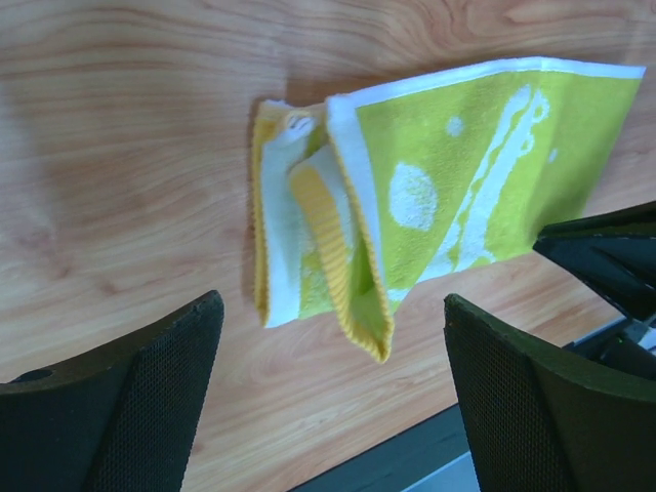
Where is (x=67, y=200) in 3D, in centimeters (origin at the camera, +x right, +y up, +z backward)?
(-10.4, 1.9, -15.3)

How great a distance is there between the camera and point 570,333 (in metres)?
0.47

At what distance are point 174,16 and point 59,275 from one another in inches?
4.45

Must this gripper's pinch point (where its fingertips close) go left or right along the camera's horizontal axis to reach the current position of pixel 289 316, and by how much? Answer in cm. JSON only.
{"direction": "left", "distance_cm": 2.4}

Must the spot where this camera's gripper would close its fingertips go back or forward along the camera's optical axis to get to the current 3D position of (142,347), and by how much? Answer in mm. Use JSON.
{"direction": "back", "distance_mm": 58}

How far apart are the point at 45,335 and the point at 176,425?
111 millimetres

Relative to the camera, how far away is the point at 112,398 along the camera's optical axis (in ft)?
0.25

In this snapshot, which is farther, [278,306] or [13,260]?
[278,306]

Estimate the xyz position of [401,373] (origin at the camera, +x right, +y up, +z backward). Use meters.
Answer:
(0.056, -0.105, -0.336)

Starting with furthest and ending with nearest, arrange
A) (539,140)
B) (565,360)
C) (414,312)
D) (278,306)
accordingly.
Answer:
(414,312), (539,140), (278,306), (565,360)

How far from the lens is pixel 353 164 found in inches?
6.72

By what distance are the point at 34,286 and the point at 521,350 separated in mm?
182

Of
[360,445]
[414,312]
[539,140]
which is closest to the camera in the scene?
[539,140]

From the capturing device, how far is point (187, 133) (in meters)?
0.16

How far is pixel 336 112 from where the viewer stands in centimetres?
16.2

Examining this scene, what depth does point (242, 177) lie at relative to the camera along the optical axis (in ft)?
0.60

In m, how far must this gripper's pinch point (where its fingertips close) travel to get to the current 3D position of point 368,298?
0.05

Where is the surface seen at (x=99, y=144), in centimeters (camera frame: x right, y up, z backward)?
(-8.8, 3.9, -14.8)

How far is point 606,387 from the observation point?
0.07 metres

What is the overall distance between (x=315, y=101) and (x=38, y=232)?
0.12m

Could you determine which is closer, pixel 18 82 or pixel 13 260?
pixel 18 82

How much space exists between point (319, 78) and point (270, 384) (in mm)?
192

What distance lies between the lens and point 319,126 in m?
0.17

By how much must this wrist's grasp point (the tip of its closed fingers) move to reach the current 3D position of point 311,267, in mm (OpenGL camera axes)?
(-11, 11, -61)

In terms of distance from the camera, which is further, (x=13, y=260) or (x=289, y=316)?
(x=289, y=316)

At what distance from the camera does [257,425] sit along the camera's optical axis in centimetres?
28.2

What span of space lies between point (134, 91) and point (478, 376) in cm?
15.1
